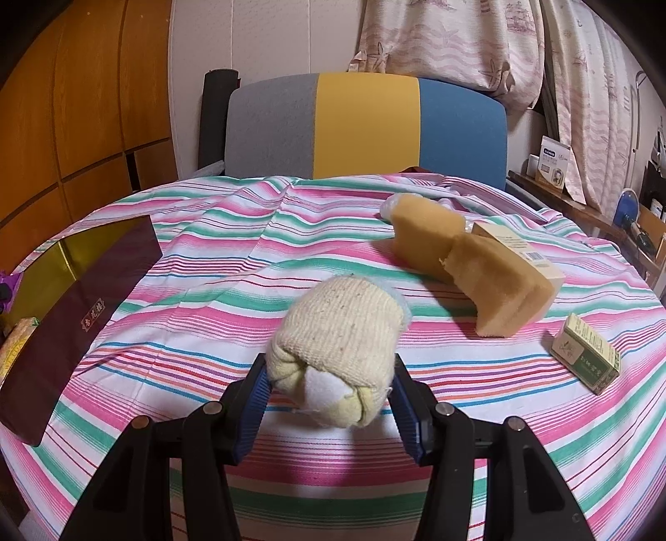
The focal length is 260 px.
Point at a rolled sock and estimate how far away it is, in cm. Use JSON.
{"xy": [337, 346], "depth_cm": 9.0}
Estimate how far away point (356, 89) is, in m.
0.706
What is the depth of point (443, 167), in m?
0.773
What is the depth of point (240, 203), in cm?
34.4
